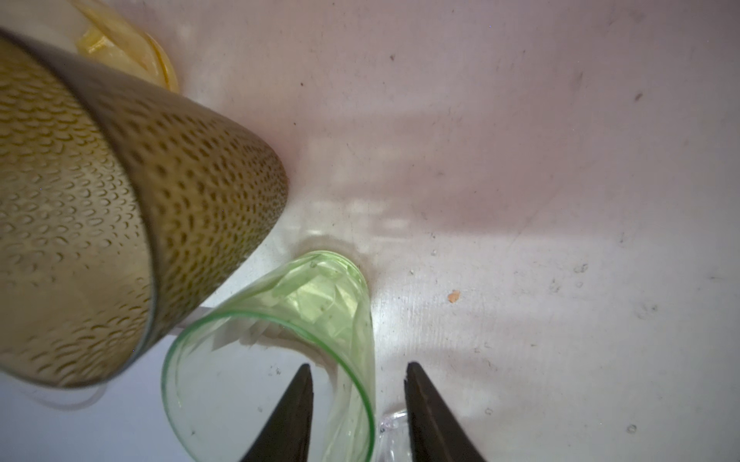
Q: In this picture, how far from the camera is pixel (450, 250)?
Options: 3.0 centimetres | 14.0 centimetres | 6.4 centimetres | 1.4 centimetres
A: 14.0 centimetres
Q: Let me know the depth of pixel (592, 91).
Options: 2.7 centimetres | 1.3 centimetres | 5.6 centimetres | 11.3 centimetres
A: 11.3 centimetres
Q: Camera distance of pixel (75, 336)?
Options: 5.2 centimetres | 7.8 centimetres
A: 7.8 centimetres
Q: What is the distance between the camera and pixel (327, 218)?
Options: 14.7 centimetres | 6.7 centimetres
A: 14.7 centimetres
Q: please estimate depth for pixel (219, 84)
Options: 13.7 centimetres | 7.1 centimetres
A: 13.7 centimetres
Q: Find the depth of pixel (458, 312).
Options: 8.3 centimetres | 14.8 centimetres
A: 14.8 centimetres
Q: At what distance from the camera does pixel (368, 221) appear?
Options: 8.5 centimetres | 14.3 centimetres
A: 14.3 centimetres
